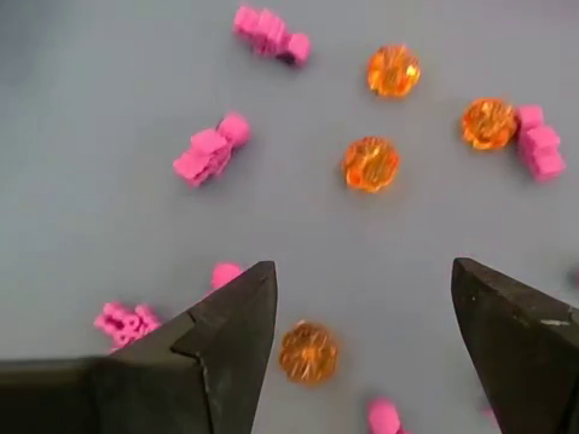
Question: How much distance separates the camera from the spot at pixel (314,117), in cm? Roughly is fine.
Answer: about 17 cm

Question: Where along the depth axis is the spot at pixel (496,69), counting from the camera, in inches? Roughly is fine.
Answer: about 7 in

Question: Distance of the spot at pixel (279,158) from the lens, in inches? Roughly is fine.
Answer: about 7 in

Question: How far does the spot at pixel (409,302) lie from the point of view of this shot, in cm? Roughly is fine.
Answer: about 16 cm

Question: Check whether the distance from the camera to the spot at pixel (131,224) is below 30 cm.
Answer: yes

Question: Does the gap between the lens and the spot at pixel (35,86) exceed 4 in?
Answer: yes

